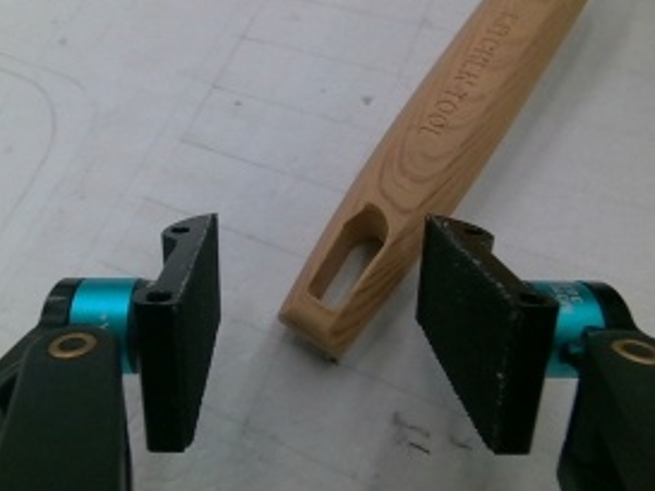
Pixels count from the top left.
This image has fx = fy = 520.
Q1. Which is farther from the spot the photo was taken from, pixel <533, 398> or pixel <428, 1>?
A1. pixel <428, 1>

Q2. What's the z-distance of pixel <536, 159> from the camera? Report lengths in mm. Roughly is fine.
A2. 133

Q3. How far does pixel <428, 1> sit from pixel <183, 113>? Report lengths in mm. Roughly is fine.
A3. 80

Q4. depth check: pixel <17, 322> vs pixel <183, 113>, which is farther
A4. pixel <183, 113>

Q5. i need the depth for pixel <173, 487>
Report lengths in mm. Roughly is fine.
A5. 104

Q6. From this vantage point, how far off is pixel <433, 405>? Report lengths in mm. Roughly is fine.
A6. 110

